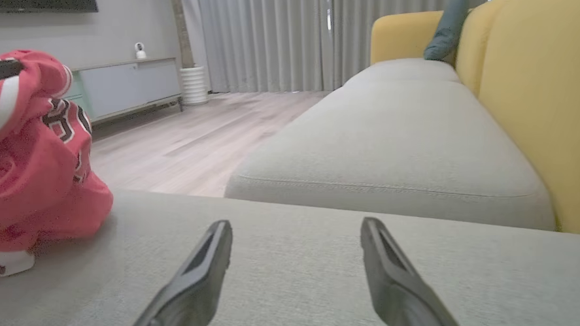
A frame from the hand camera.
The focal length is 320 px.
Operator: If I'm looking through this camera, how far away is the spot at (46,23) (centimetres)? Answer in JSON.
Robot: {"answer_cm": 231}
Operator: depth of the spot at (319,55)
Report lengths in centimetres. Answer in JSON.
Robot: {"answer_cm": 369}
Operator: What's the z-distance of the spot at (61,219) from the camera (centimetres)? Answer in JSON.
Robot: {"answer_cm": 30}
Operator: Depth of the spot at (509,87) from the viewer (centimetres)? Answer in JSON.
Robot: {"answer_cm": 86}
